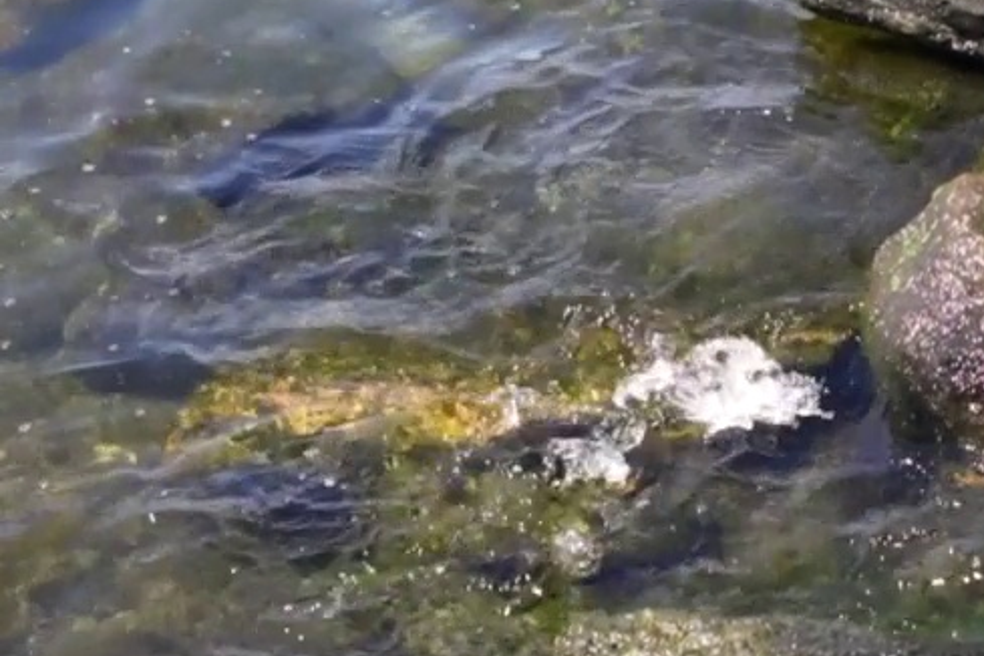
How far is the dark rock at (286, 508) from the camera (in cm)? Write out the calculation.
Endpoints: (209, 475), (354, 546)
Real size ≈ 35.7 cm
Apparent size = √((354 − 209)² + (546 − 475)²) = 161 px
Focal length ≈ 2670 px
Distance = focal length × real size ÷ apparent size = 2670 × 35.7 ÷ 161 = 592.0 cm
